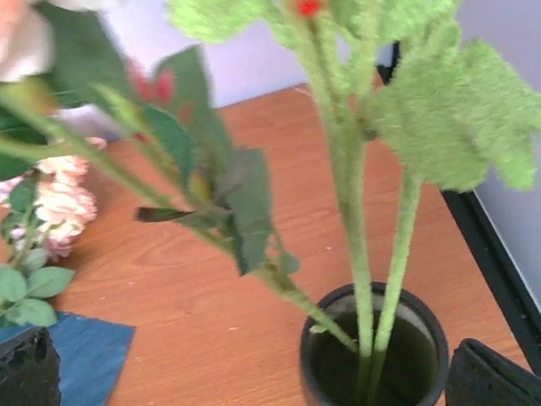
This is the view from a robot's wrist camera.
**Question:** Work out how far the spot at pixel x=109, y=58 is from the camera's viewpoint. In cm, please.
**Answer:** 10.9

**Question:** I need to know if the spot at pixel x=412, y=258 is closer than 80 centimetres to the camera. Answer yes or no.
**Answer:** yes

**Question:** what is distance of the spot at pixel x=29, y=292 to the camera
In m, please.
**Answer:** 0.457

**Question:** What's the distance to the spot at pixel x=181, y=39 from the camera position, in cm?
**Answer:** 49.6

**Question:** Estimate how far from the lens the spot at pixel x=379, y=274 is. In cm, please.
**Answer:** 44.8

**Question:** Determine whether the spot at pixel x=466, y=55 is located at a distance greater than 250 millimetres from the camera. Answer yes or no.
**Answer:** no

